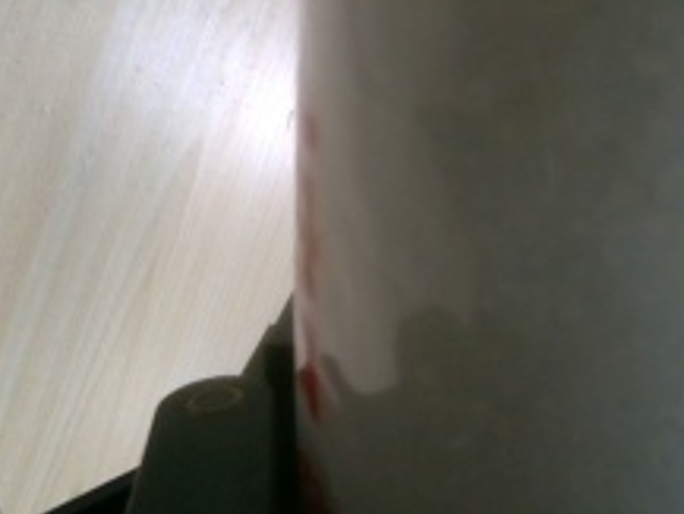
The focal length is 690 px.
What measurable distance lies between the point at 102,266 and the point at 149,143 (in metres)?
0.046

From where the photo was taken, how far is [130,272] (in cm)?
27.3

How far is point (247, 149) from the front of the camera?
31.9cm

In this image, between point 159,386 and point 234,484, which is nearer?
point 234,484

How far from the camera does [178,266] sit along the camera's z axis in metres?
0.302

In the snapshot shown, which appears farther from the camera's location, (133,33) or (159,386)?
(159,386)

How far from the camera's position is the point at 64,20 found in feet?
0.662

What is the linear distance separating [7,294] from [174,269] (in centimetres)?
8.5

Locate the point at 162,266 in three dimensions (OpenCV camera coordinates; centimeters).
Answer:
(-7.0, 0.4, 29.0)

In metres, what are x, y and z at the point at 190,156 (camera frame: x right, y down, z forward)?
(-0.058, -0.040, 0.280)

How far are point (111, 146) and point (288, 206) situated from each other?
15.1cm

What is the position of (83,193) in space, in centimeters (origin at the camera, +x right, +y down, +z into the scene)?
(-8.1, -2.0, 23.4)

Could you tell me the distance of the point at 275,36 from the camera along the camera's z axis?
30.6 cm

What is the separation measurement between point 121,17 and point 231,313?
179 mm

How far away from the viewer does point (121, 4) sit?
21.8cm

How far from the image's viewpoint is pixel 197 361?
350 millimetres

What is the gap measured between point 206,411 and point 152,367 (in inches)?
9.87

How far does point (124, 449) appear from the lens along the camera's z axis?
12.52 inches

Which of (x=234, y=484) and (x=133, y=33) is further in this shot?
(x=133, y=33)

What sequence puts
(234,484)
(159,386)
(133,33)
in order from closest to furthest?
1. (234,484)
2. (133,33)
3. (159,386)

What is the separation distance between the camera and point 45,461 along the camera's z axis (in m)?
0.270

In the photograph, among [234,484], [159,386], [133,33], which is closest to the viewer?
[234,484]

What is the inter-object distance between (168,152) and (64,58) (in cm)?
6.4
